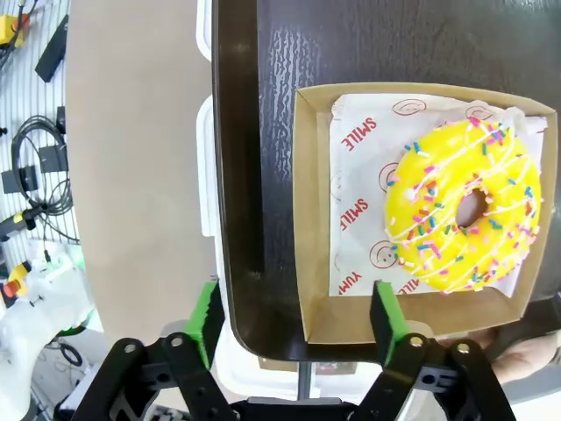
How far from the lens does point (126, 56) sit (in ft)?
1.196

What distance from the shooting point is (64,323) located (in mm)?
560

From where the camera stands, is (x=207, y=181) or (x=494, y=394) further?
(x=207, y=181)

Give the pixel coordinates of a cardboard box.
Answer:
(316, 210)

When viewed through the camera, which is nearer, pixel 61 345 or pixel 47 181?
pixel 47 181

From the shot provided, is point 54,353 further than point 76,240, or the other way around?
point 54,353

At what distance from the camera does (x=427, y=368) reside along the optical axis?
0.281 ft

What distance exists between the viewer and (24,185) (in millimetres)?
593

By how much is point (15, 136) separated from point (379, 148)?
0.785 meters

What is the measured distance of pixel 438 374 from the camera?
0.085 m

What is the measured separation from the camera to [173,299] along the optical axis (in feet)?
1.518

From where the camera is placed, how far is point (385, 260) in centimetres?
20.7

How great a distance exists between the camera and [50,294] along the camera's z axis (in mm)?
539

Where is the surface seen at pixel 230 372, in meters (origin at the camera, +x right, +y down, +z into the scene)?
(-0.081, 0.248, 0.468)

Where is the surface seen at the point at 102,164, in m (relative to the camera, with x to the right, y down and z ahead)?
(-0.261, -0.078, 0.413)

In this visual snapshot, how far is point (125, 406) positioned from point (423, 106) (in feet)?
0.674

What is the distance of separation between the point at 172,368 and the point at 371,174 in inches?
6.14

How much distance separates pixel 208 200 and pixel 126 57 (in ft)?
0.771
